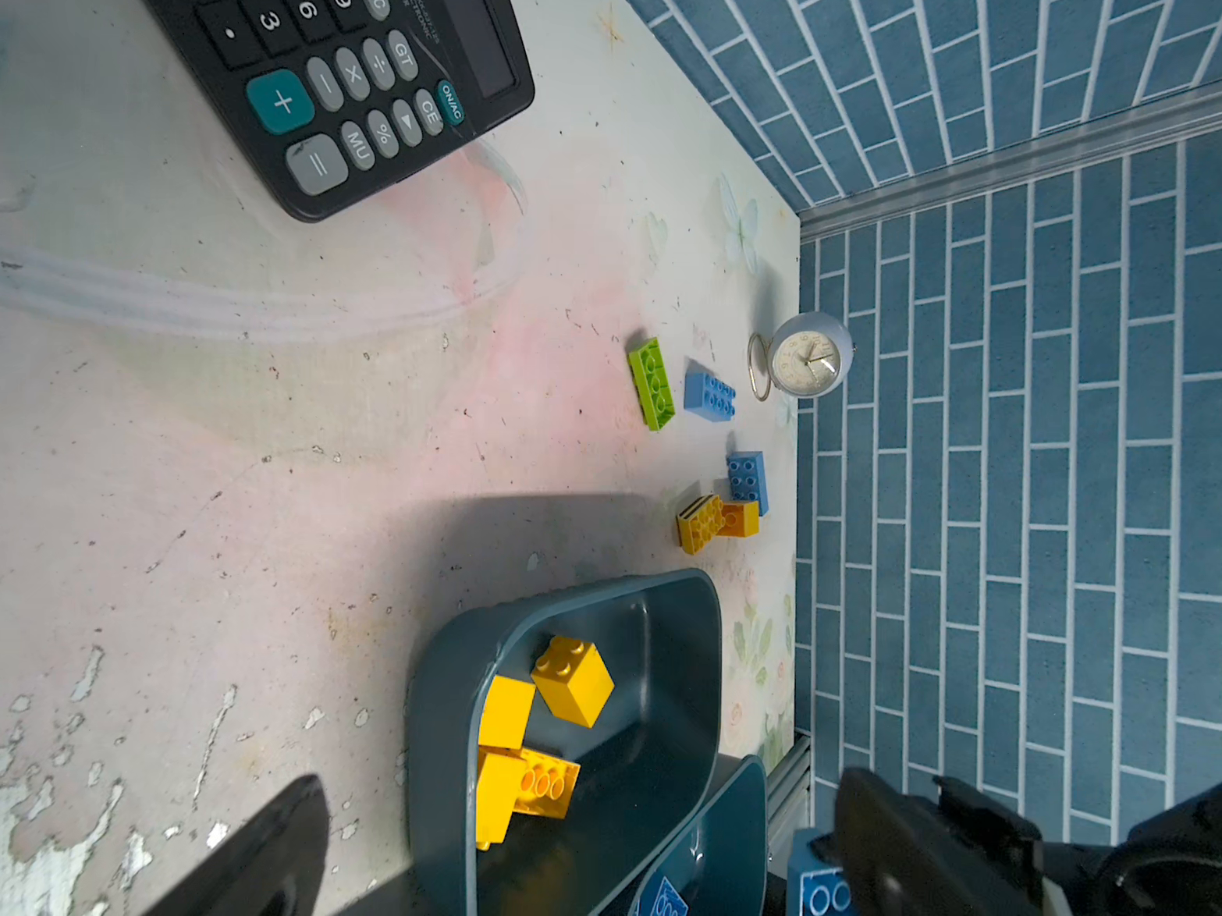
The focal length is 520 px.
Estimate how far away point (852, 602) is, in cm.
78.6
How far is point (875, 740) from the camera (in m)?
0.77
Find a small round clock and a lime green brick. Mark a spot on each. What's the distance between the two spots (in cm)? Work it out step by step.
Small round clock: pixel (810, 348), depth ≈ 59.6 cm
Lime green brick: pixel (648, 371), depth ≈ 42.3 cm
Difference in the image plane ≈ 21.5 cm
Depth difference = 59.6 - 42.3 = 17.3 cm
Distance = √(difference in the image plane² + depth difference²) = √(21.5² + 17.3²) = 27.6 cm
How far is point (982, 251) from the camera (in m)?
0.69
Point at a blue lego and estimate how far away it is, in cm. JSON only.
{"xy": [747, 462], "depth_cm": 56.3}
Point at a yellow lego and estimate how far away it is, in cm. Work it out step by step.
Position in the image: (570, 673)
Opposite edges: (537, 660), (607, 698)
Size in the image = √((607 - 537)² + (698 - 660)²) = 80 px
Physical size ≈ 5.0 cm
Depth = focal length × physical size / size in the image = 520 × 5.0 / 80 = 32.5 cm
